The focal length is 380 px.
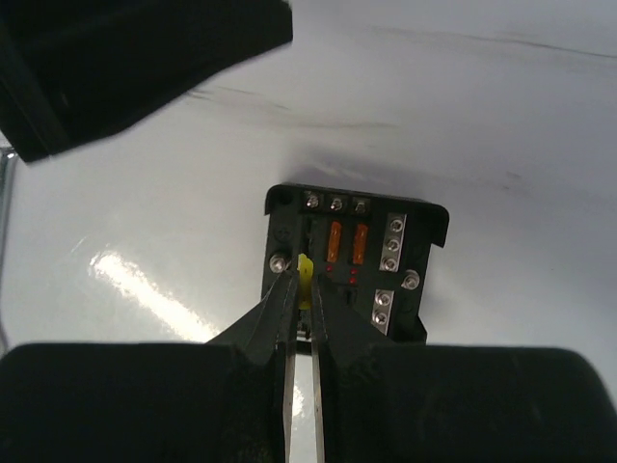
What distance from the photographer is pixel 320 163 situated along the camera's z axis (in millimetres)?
206

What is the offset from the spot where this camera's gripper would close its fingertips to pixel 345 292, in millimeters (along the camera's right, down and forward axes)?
(23, 12, 43)

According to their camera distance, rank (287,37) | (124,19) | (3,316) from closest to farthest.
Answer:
(124,19), (287,37), (3,316)

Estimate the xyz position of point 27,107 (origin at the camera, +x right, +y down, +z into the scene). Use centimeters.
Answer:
(-5.6, -2.5, 7.4)

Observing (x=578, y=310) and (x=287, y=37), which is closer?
(x=287, y=37)

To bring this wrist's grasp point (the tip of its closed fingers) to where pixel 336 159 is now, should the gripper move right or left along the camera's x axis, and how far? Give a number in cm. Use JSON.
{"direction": "right", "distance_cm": 2.0}

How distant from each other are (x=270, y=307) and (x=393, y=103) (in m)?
0.142

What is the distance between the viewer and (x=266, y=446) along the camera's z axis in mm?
69

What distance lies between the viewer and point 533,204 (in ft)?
0.675

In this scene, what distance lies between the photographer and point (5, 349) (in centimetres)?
23.4

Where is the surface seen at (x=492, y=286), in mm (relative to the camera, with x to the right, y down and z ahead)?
(103, 30, 215)

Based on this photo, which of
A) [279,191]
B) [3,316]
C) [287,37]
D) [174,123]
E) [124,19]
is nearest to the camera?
[124,19]

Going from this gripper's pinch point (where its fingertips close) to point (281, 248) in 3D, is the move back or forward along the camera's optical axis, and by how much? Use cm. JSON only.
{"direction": "forward", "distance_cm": 4.7}

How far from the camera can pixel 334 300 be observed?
0.356 ft

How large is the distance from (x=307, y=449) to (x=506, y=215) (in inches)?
7.35

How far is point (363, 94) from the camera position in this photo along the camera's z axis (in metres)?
0.199

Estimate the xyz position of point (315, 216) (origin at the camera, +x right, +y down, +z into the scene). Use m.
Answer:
(0.002, -0.009, 0.186)

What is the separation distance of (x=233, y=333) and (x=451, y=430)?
62mm

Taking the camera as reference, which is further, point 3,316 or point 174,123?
point 3,316

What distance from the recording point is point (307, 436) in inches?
9.37

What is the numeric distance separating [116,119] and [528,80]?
198 mm

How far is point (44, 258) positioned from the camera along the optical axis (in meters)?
0.223

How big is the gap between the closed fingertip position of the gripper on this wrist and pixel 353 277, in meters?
0.049

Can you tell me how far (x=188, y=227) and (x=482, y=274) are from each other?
0.169 meters

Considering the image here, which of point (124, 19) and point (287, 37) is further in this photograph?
point (287, 37)

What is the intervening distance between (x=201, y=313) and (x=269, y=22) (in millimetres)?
168

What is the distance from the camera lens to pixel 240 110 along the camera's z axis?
0.203 metres
